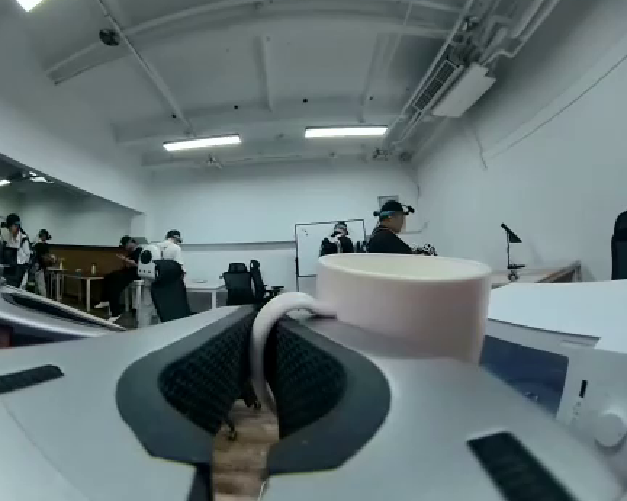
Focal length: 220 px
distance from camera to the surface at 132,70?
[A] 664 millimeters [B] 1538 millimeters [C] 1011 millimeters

B

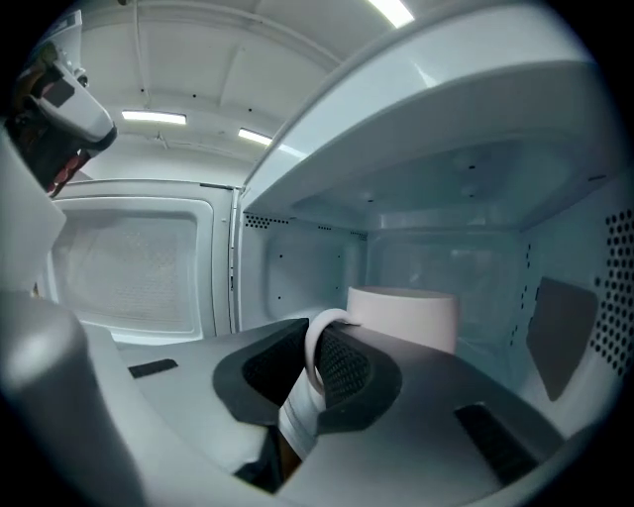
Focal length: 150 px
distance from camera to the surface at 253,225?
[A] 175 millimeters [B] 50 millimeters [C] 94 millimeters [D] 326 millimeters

A

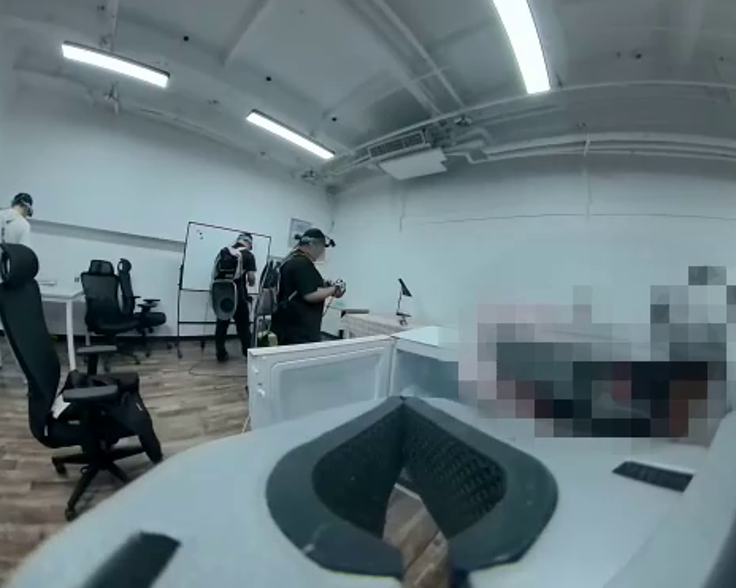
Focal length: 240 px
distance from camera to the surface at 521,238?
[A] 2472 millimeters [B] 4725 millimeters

A

